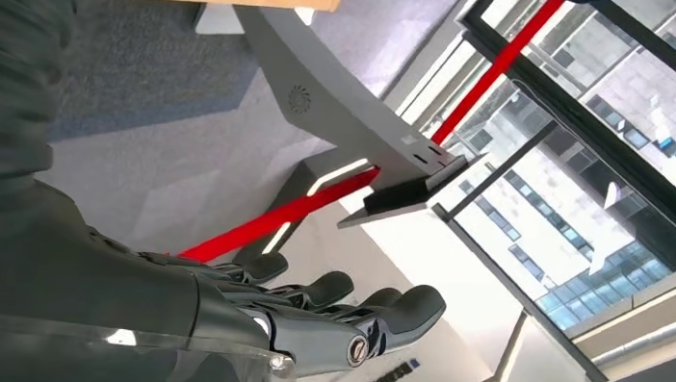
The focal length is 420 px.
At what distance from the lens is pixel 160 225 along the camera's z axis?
275.0 cm

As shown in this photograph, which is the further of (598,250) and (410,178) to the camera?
(598,250)

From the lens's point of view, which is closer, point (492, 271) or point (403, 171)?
point (403, 171)

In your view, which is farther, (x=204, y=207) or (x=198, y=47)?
(x=204, y=207)

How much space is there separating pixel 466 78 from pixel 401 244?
1996 mm

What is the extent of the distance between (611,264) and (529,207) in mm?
959

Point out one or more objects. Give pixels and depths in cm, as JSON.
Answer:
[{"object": "curved pale grey kiosk stand", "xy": [333, 108], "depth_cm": 137.6}]

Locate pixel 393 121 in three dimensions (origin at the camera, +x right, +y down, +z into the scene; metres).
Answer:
(0.190, -0.239, 1.429)

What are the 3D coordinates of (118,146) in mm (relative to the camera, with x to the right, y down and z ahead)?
(-984, -199, 1834)

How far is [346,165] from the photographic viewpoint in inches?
159.74

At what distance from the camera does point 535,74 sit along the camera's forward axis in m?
3.703

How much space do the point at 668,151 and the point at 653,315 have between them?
1972mm

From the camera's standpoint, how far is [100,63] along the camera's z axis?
1421mm

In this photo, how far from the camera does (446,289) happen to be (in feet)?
12.474

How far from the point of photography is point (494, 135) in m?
4.354

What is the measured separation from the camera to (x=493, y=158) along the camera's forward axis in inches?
174.03

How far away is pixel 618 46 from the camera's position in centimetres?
361.4

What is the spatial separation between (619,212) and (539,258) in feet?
2.965
